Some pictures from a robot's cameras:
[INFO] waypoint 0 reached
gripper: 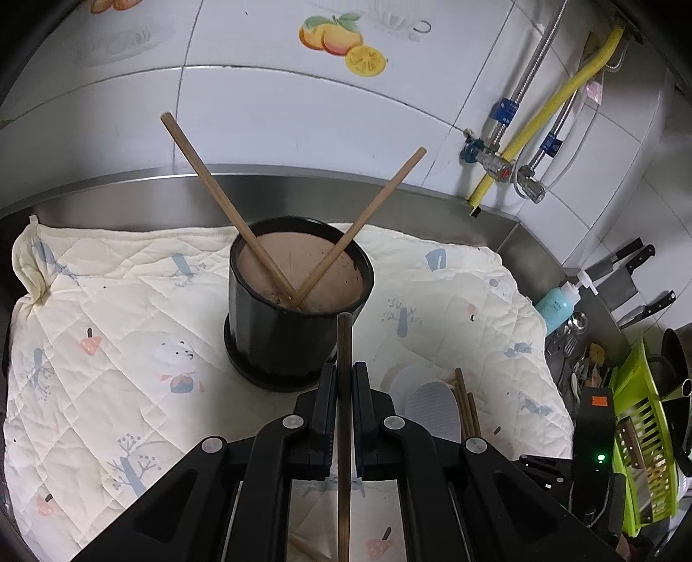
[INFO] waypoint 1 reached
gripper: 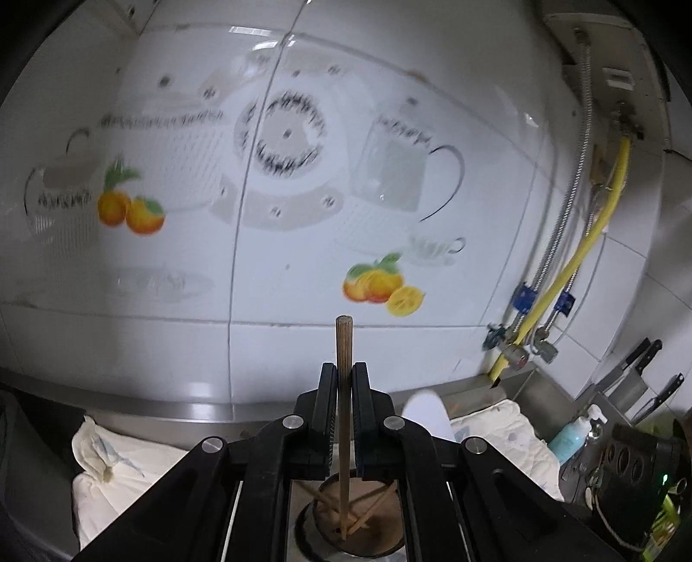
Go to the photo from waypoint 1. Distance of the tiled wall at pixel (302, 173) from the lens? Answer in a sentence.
Measured from the camera, the tiled wall at pixel (302, 173) is 0.182 m away.
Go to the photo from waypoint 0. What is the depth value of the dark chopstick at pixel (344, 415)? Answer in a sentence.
The range from the camera to the dark chopstick at pixel (344, 415) is 0.112 m.
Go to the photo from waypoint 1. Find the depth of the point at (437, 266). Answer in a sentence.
Measured from the camera, the point at (437, 266) is 0.274 m away.
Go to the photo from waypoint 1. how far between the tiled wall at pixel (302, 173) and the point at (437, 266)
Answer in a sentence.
The direct distance between the tiled wall at pixel (302, 173) and the point at (437, 266) works out to 0.170 m.
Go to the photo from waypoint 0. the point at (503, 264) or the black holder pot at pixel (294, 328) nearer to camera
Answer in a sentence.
Between the black holder pot at pixel (294, 328) and the point at (503, 264), the nearer to the camera turns out to be the black holder pot at pixel (294, 328).
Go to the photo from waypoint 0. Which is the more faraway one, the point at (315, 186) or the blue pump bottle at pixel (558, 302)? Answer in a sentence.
Between the point at (315, 186) and the blue pump bottle at pixel (558, 302), the more distant from the lens is the blue pump bottle at pixel (558, 302).
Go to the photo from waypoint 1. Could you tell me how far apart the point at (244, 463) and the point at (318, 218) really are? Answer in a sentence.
The point at (318, 218) lies at a distance from the point at (244, 463) of about 0.180 m.
